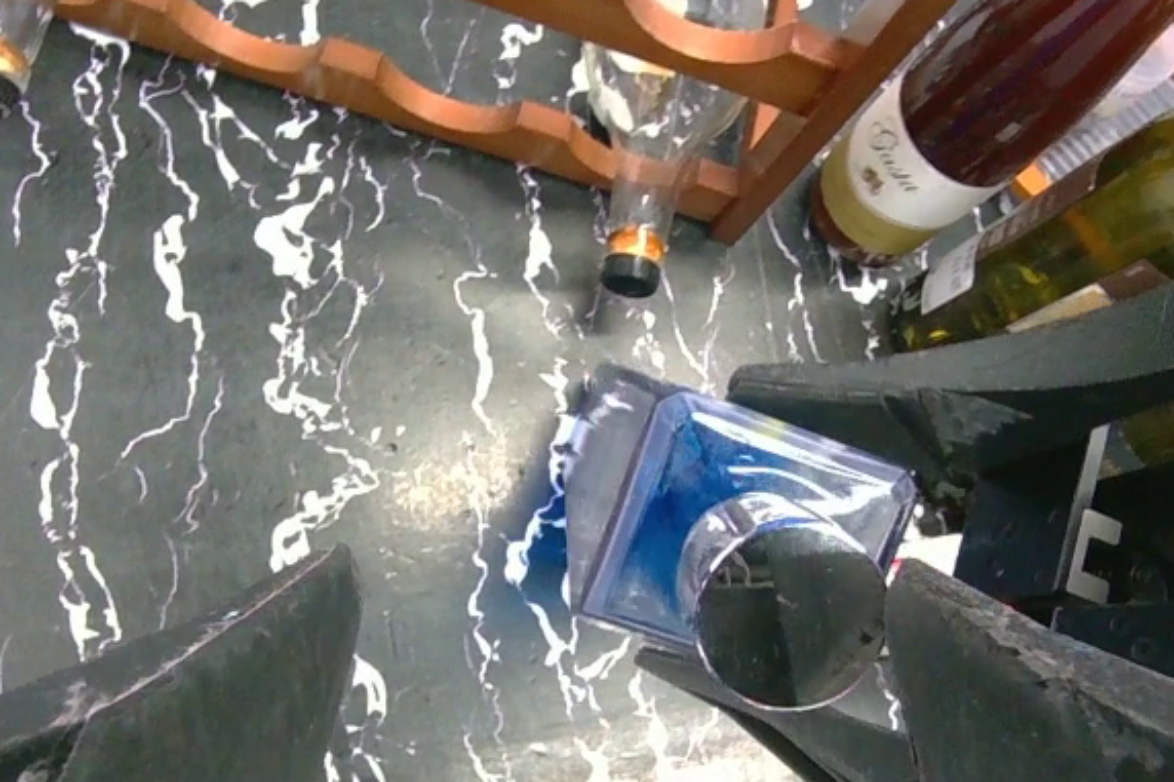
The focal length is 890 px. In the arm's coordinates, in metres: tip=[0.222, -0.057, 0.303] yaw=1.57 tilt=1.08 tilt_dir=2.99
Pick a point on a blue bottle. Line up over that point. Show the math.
Blue bottle: at (737, 520)
Spot straight below the gripper: (464, 604)
Offset right in the image ≈ 0.024 m
Offset up in the image ≈ 0.009 m
Image right, in the arm's axes = (cos(yaw), sin(yaw)) = (cos(1.57), sin(1.57)) = (0.001, 1.000)
Image up, in the arm's axes = (-sin(yaw), cos(yaw)) = (-1.000, 0.001)
Move = offset right * image right + offset up * image up = 0.024 * (0.001, 1.000) + 0.009 * (-1.000, 0.001) = (-0.009, 0.024) m
New position = tip + move = (0.222, -0.057) + (-0.009, 0.024) = (0.213, -0.033) m
Distance to move = sqrt((-0.009)^2 + 0.024^2) = 0.026 m
Lined up before the move (within 0.02 m)? 0.026 >= 0.02, so no
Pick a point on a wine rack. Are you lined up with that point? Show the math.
Wine rack: at (809, 74)
Spot straight below the gripper: (464, 604)
Offset right in the image ≈ 0.118 m
Offset up in the image ≈ 0.209 m
Image right, in the arm's axes = (cos(yaw), sin(yaw)) = (cos(1.57), sin(1.57)) = (0.001, 1.000)
Image up, in the arm's axes = (-sin(yaw), cos(yaw)) = (-1.000, 0.001)
Move = offset right * image right + offset up * image up = 0.118 * (0.001, 1.000) + 0.209 * (-1.000, 0.001) = (-0.209, 0.118) m
New position = tip + move = (0.222, -0.057) + (-0.209, 0.118) = (0.013, 0.061) m
Distance to move = sqrt((-0.209)^2 + 0.118^2) = 0.240 m
Lined up (within 0.02 m)? 0.240 >= 0.02, so no
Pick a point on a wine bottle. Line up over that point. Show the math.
Wine bottle: at (1033, 54)
Spot straight below the gripper: (464, 604)
Offset right in the image ≈ 0.203 m
Offset up in the image ≈ 0.215 m
Image right, in the arm's axes = (cos(yaw), sin(yaw)) = (cos(1.57), sin(1.57)) = (0.001, 1.000)
Image up, in the arm's axes = (-sin(yaw), cos(yaw)) = (-1.000, 0.001)
Move = offset right * image right + offset up * image up = 0.203 * (0.001, 1.000) + 0.215 * (-1.000, 0.001) = (-0.215, 0.203) m
New position = tip + move = (0.222, -0.057) + (-0.215, 0.203) = (0.007, 0.146) m
Distance to move = sqrt((-0.215)^2 + 0.203^2) = 0.296 m
Lined up before the move (within 0.02 m)? 0.296 >= 0.02, so no
